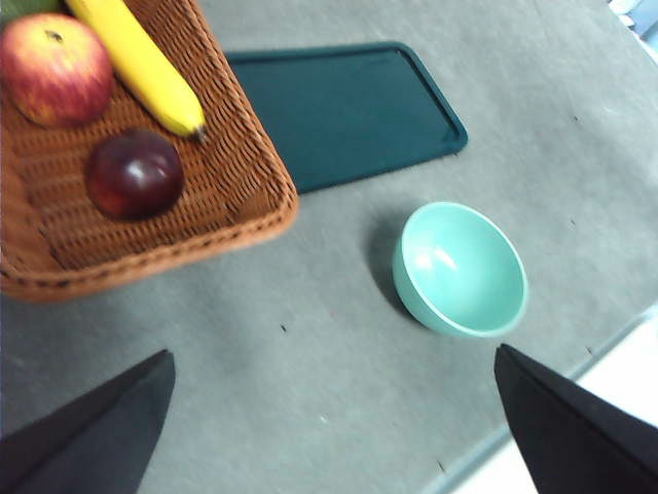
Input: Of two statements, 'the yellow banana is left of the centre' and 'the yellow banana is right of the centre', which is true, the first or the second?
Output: the first
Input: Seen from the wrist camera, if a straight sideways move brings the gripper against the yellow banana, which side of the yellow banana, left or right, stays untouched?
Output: left
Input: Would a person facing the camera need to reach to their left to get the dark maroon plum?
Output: no
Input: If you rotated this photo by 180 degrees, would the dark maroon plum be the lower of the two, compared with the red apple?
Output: no
